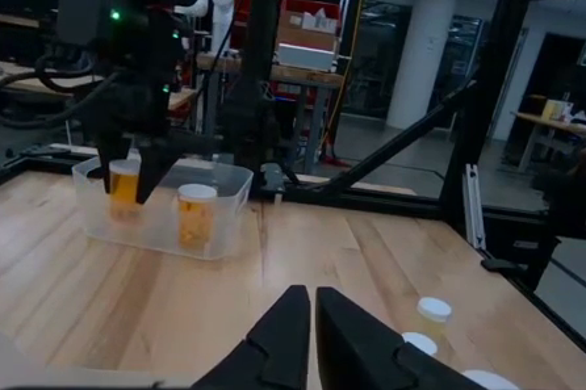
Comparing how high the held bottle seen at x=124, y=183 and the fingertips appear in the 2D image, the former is higher.
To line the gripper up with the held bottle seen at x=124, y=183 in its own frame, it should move 19.4 centimeters left and 5.5 centimeters down.
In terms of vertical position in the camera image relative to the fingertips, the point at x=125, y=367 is further down.
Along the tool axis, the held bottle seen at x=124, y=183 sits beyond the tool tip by 39.3 centimeters.
